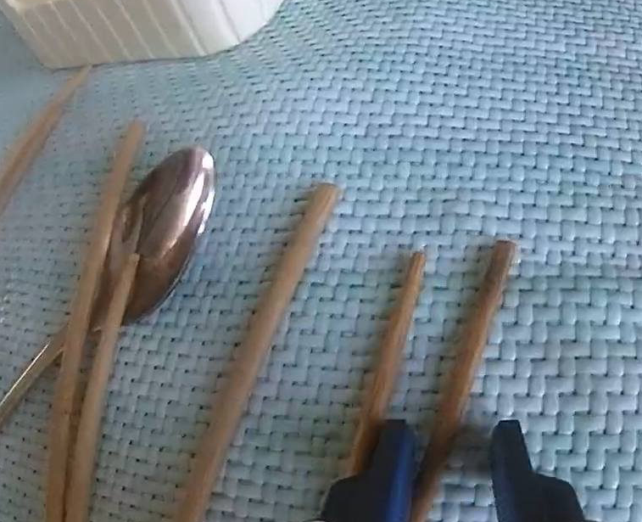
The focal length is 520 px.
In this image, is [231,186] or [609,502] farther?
[231,186]

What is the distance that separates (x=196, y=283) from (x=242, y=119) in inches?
2.66

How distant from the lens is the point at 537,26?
0.594 ft

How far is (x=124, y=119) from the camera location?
21.9 cm

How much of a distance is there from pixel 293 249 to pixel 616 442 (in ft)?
0.352

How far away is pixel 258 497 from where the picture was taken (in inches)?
5.25

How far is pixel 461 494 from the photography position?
0.390 feet

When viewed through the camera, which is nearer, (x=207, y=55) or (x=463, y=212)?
(x=463, y=212)

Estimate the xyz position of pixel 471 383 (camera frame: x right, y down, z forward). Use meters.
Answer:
(0.039, 0.032, 0.129)

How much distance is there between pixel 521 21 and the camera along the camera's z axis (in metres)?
0.184

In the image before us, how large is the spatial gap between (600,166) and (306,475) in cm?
13.0

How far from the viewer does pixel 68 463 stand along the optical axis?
0.152m

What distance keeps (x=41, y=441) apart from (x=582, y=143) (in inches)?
8.43

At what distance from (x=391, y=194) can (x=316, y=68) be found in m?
0.070

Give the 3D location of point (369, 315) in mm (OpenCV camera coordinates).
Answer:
(14, 15, 147)

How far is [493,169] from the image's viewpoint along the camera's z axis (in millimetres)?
157

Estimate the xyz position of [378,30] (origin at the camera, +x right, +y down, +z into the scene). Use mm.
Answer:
(19, -95, 200)

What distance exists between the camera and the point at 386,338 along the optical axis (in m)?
0.140

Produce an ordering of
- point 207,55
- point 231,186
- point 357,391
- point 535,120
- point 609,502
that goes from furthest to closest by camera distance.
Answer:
point 207,55, point 231,186, point 535,120, point 357,391, point 609,502

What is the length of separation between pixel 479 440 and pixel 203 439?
0.257 ft

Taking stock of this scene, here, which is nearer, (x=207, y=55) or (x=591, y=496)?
(x=591, y=496)

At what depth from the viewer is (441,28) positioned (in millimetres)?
191

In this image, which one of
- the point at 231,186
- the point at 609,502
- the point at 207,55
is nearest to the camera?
the point at 609,502
